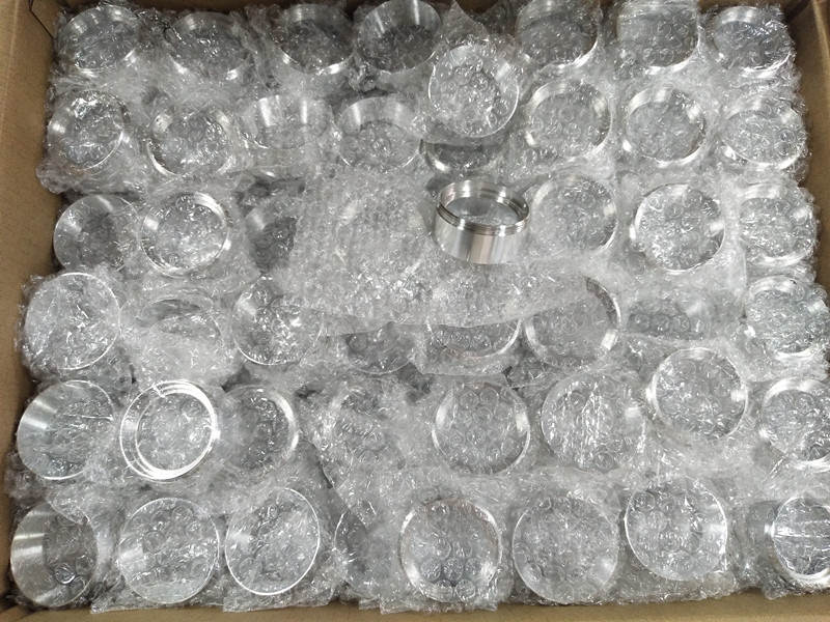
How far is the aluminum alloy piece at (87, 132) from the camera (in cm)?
43.7
